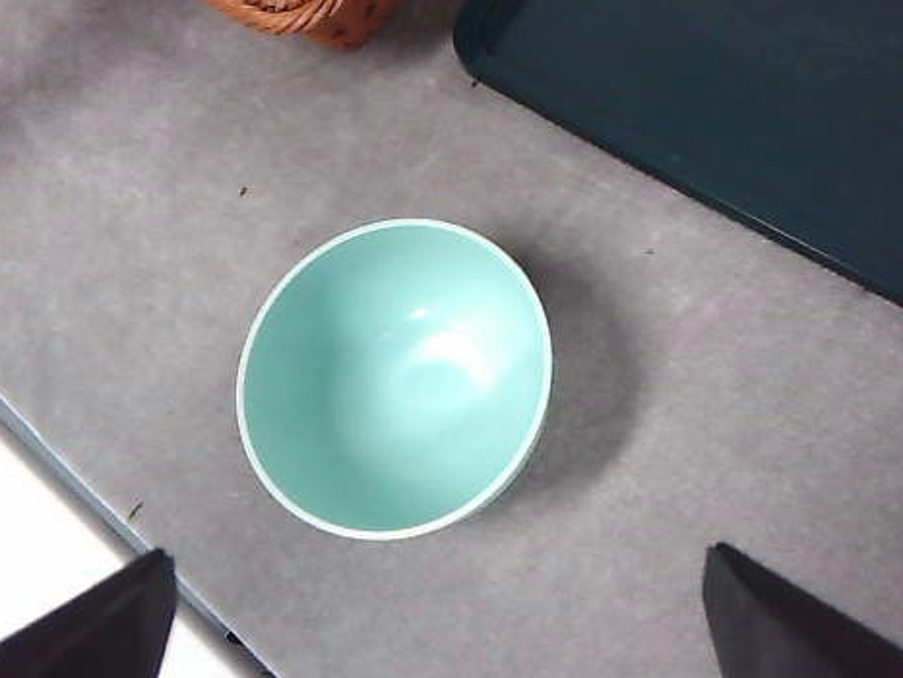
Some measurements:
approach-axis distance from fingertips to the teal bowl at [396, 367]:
23.9 cm.
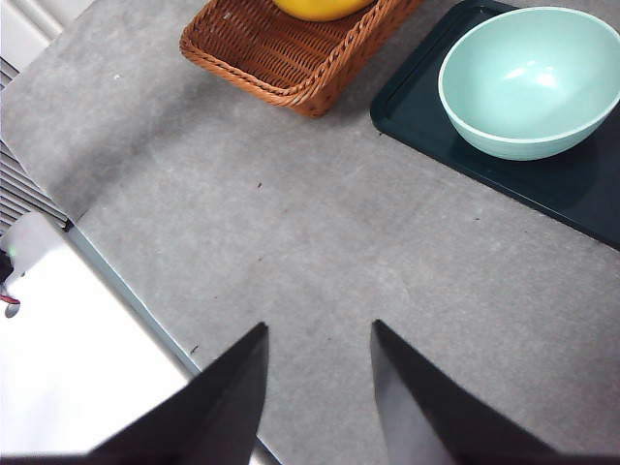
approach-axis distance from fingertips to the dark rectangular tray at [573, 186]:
20.0 cm.
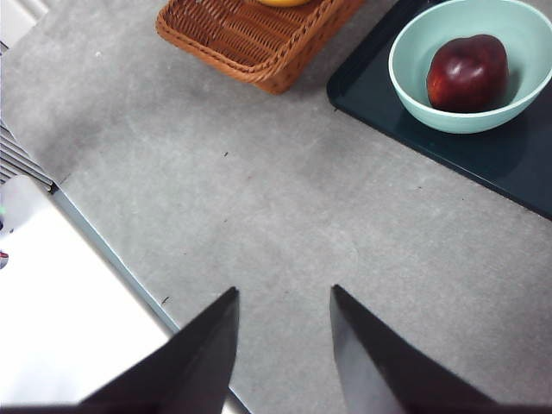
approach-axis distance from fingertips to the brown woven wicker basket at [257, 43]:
38.0 cm.
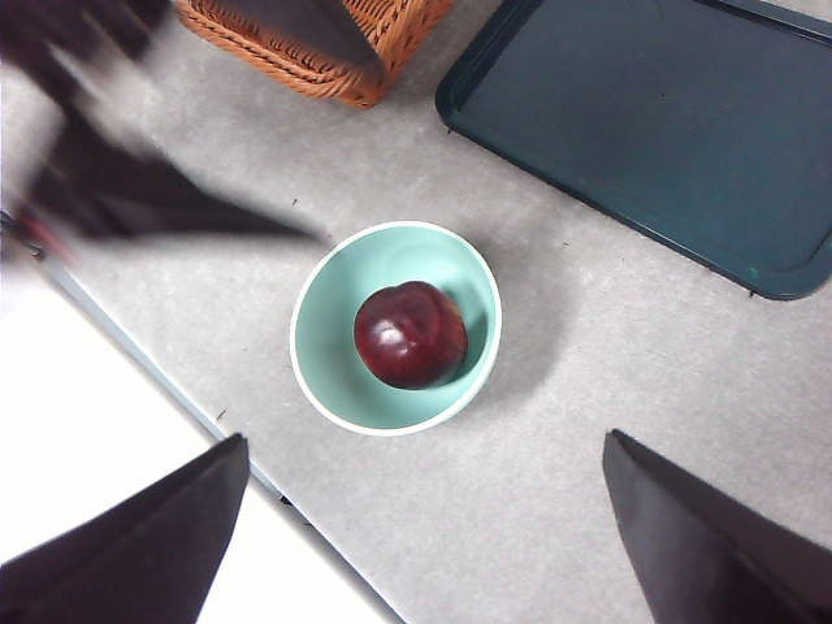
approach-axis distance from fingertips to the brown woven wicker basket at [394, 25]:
29.4 cm.
